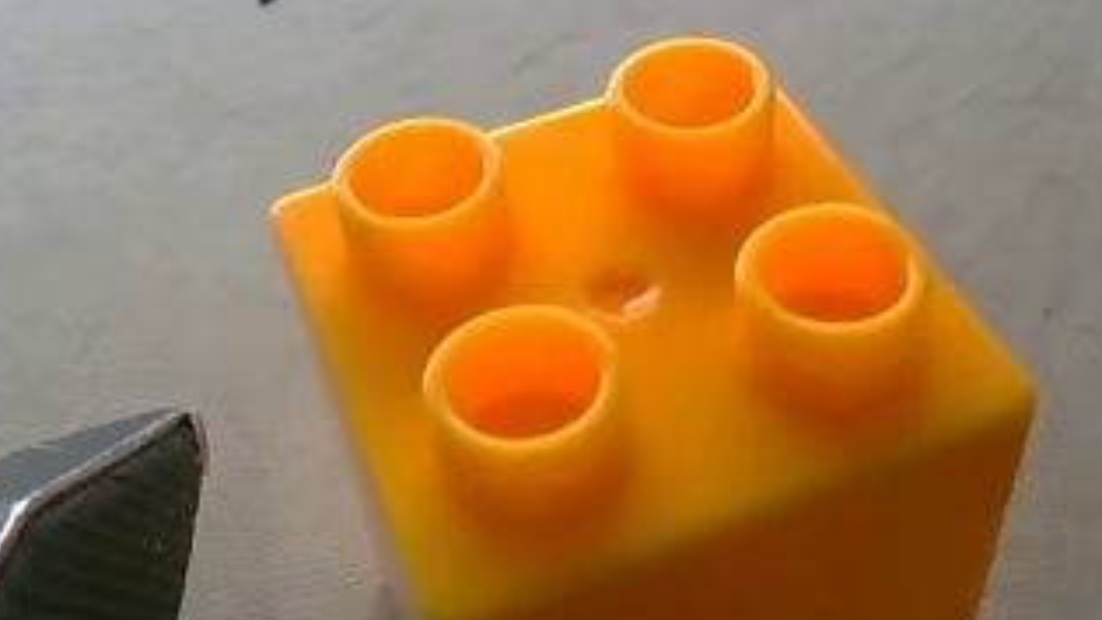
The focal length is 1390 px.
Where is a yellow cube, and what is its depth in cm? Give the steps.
Pixel: (652, 450)
Edges: (397, 552), (997, 339)
Apparent size = sqrt((997 - 397)^2 + (552 - 339)^2) = 637 px
True size: about 3.5 cm
Depth = focal length * true size / apparent size = 1390 * 3.5 / 637 = 7.6 cm
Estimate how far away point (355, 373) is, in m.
0.079
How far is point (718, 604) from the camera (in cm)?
7.6
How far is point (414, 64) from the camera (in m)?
0.155
